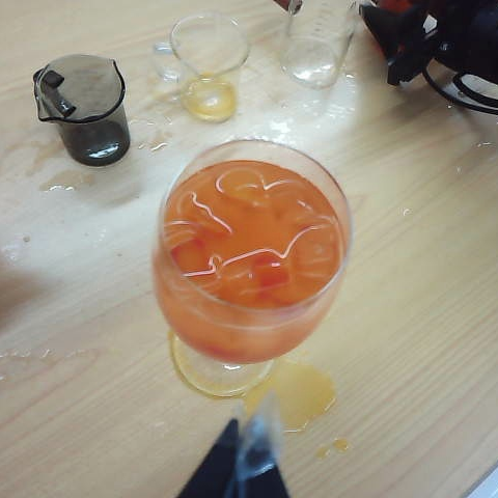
Can you tell me how I should move the hand, sideways, vertically and forward or back, to get to the cup at (208, 47)?
A) 70 mm left, then 31 mm up, then 412 mm forward
B) 70 mm left, then 31 mm down, then 412 mm forward
C) 70 mm right, then 31 mm up, then 412 mm forward
D) 70 mm right, then 31 mm down, then 412 mm forward
A
